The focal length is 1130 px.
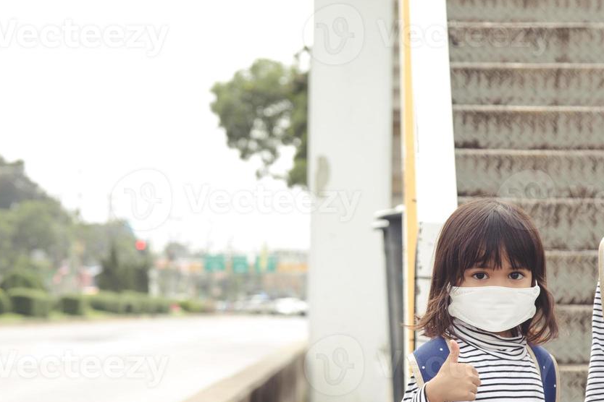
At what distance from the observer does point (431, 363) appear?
234 cm

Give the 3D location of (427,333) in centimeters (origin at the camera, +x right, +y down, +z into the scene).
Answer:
(27, 29, 243)

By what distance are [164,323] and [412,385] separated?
47.3 metres

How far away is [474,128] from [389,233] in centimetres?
139

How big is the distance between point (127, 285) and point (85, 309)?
18419mm

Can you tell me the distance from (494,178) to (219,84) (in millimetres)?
18621

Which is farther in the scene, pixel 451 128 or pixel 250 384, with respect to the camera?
pixel 250 384

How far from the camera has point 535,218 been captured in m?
4.98

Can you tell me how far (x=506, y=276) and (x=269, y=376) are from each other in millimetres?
5129

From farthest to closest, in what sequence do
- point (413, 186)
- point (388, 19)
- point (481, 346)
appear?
point (388, 19) > point (413, 186) > point (481, 346)

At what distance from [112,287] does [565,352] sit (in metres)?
63.5

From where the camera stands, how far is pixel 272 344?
2811 cm

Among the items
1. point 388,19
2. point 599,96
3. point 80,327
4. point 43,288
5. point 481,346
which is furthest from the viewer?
point 43,288

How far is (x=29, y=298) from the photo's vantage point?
4330 cm

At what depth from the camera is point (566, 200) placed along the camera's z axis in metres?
4.97

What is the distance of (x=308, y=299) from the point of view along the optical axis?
36.0ft

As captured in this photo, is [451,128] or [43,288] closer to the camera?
[451,128]

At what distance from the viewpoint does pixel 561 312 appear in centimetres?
458

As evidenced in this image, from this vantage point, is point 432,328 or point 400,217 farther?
point 400,217

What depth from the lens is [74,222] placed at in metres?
75.5

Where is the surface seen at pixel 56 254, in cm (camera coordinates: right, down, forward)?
(-1655, 367, 7766)

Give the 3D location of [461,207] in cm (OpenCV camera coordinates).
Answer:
(35, 1, 243)

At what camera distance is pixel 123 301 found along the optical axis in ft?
197
